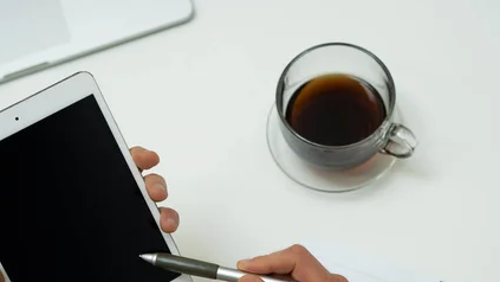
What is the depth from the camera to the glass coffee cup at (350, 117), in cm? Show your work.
Opposite edges: (266, 138), (416, 138)
Real size parallel to the image plane ≈ 15.3 cm
Size in pixels = 416 - 266 = 150 px
Focal length ≈ 650 px
Depth = focal length · real size / size in pixels = 650 · 15.3 / 150 = 66.3 cm
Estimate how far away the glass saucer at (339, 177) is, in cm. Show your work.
Opposite edges: (267, 115), (391, 167)
Real size parallel to the image plane ≈ 14.1 cm
Size in pixels = √((391 - 267)² + (167 - 115)²) = 134 px
Depth = focal length · real size / size in pixels = 650 · 14.1 / 134 = 68.4 cm
